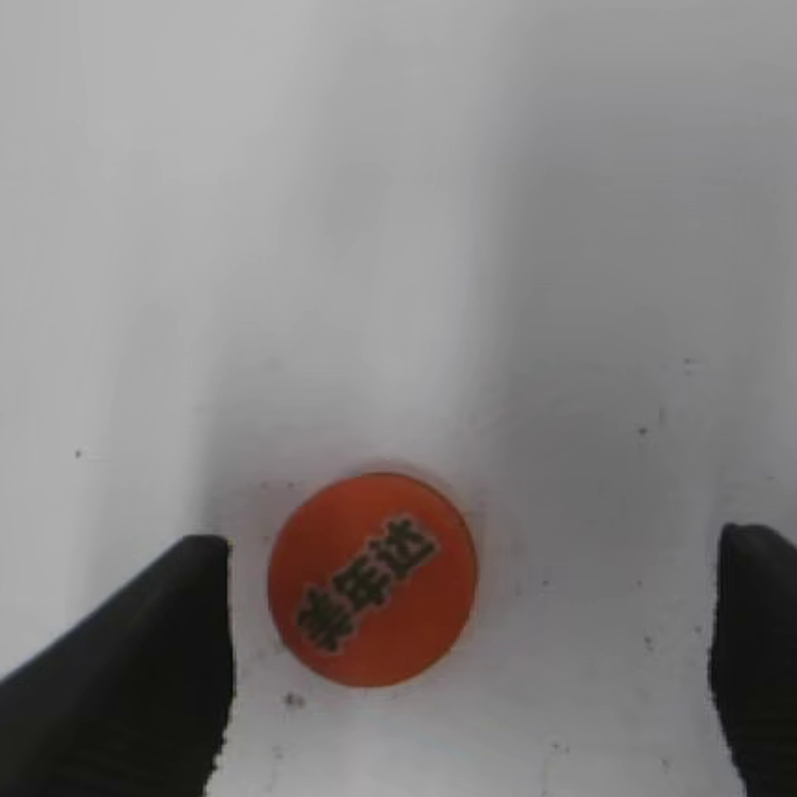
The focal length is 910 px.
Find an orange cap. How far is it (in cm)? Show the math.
Pixel: (375, 557)
Opposite edges: (372, 473), (372, 686)
Size in pixels = 686 - 473 = 213 px
Real size ~ 3.2 cm
Depth = focal length * real size / size in pixels = 910 * 3.2 / 213 = 13.7 cm
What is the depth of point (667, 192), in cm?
14.2
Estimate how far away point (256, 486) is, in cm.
14.5
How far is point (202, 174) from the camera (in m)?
0.145
